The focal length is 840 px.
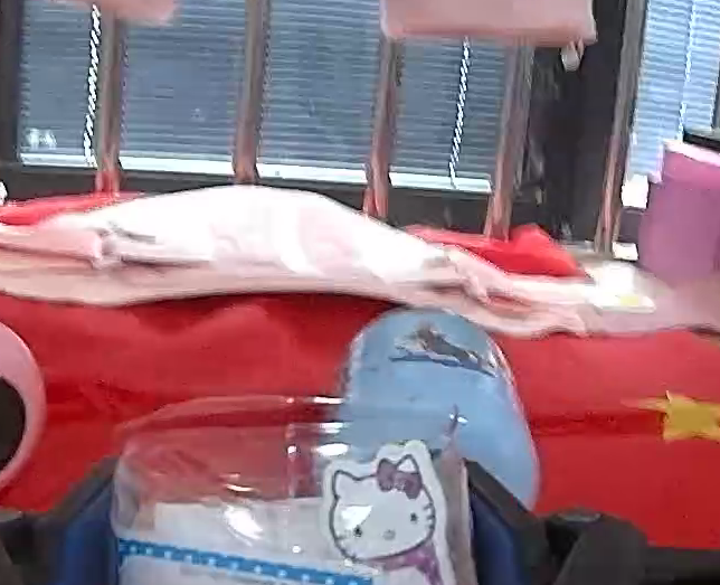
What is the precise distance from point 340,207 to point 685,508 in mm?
482

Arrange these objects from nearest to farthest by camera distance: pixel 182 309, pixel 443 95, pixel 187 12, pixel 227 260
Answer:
1. pixel 182 309
2. pixel 227 260
3. pixel 187 12
4. pixel 443 95

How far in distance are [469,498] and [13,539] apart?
0.067m

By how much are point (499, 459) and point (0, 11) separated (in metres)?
0.684

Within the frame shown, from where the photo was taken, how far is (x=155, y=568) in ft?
0.368

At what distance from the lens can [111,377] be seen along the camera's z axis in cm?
41.5

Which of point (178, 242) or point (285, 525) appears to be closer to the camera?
point (285, 525)

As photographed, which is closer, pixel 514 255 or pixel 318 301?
pixel 318 301

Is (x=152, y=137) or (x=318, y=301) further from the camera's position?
(x=152, y=137)

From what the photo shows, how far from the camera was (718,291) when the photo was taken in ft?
2.396

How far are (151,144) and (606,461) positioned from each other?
0.574 m

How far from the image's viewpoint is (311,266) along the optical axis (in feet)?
2.058

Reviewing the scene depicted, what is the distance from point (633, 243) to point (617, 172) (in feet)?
0.292

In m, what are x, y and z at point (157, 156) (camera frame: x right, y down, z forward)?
(-0.205, -0.138, 0.818)

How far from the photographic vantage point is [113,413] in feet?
1.299

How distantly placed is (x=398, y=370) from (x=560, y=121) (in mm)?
688

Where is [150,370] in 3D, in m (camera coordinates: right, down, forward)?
(-0.111, 0.042, 0.431)

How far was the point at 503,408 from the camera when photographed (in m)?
0.301

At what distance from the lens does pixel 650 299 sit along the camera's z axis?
74.2 centimetres

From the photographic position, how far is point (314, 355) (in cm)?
49.5

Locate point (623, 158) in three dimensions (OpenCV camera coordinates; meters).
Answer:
(0.293, -0.147, 0.883)

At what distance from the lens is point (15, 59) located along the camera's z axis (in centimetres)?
78.1

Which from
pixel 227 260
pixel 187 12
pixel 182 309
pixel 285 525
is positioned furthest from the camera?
pixel 187 12
